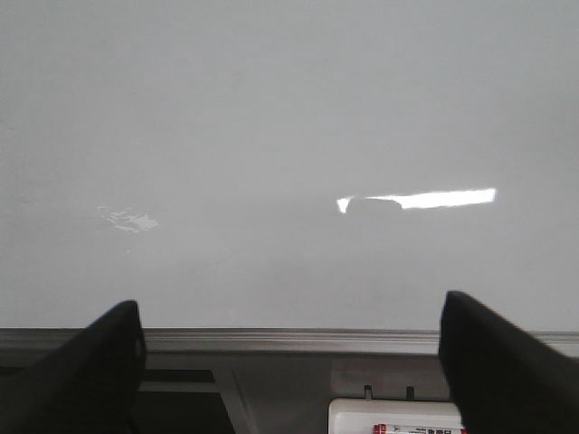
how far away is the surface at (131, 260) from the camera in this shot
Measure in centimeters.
37.3 centimeters
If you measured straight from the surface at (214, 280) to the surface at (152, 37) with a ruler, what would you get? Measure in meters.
0.204 meters
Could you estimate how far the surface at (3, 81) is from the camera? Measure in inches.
15.4 inches
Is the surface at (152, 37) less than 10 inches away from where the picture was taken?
No
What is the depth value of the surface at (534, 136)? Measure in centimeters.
31.2 centimeters
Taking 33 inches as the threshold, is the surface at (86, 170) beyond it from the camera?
No
